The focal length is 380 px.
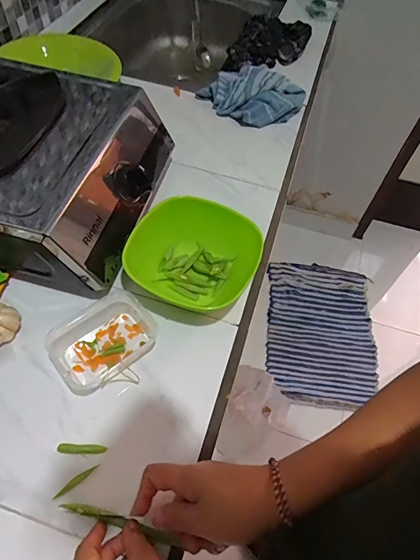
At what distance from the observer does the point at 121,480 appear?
14.17 inches

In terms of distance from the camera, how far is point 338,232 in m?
1.58

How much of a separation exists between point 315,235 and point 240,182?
1042mm

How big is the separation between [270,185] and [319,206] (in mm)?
1005

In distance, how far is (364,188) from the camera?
145.7 cm

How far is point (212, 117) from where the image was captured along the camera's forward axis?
0.67 metres

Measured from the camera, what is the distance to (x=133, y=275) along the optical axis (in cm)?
42.3

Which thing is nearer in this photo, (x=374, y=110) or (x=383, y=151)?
(x=374, y=110)

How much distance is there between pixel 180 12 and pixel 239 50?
0.39m

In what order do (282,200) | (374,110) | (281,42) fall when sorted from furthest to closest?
1. (374,110)
2. (281,42)
3. (282,200)

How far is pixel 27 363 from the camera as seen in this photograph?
0.41 metres

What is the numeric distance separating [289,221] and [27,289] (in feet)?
4.05

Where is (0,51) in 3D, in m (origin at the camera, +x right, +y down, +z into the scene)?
(-0.359, -0.392, 0.649)

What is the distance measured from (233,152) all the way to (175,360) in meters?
0.37

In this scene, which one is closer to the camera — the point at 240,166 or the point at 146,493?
the point at 146,493

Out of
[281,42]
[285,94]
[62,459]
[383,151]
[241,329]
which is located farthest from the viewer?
[383,151]

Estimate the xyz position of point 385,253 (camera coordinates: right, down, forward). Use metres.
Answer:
(0.776, -0.116, 1.674)

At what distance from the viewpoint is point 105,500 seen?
349mm

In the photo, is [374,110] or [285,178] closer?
[285,178]

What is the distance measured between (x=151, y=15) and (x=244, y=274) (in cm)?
90.5

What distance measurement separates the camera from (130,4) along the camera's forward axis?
3.301 ft

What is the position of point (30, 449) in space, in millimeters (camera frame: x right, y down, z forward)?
(-175, 166, 369)

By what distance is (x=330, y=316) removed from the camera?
1.40m
